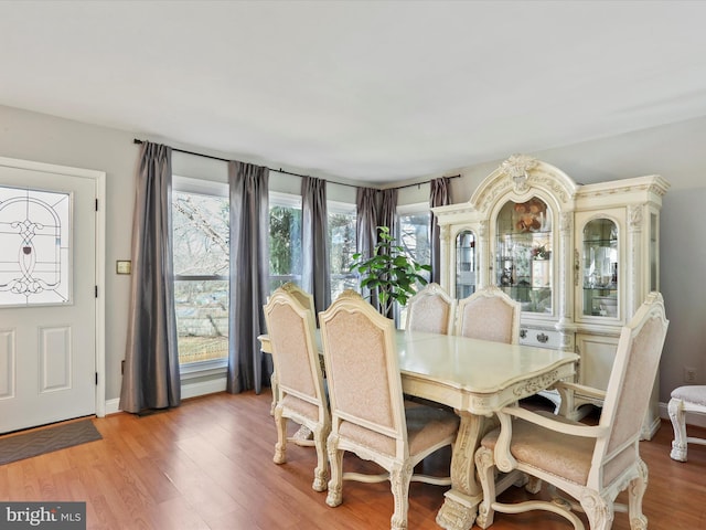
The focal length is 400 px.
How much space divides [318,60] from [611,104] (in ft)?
7.12

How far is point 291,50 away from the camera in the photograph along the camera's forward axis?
2.22 meters

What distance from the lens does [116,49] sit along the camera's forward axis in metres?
2.19

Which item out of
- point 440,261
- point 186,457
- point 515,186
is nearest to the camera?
point 186,457

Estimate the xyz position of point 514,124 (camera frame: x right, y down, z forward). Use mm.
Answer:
(1339, -1165, 3340)

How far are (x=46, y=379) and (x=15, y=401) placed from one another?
0.23 m

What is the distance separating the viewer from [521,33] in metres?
2.06

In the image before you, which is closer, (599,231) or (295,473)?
(295,473)

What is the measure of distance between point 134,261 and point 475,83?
3.06m

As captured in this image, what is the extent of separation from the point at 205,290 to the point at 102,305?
93cm

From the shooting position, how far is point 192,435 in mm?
3021

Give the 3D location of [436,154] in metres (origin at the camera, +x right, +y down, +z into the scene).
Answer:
(0.87, -1.16, 4.21)

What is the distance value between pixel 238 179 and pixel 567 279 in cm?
325

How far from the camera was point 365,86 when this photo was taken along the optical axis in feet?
8.71

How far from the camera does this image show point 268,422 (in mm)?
3285

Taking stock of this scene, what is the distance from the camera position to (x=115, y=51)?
2213 mm

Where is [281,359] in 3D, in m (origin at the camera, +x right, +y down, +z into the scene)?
(-0.44, 0.59, 2.51)

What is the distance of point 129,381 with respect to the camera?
3443mm

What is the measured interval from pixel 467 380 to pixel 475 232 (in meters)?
2.51

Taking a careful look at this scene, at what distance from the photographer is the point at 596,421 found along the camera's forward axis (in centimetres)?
333

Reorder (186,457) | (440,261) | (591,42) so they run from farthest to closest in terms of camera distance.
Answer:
(440,261)
(186,457)
(591,42)

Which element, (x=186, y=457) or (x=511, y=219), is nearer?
(x=186, y=457)

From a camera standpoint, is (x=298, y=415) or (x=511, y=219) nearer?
(x=298, y=415)
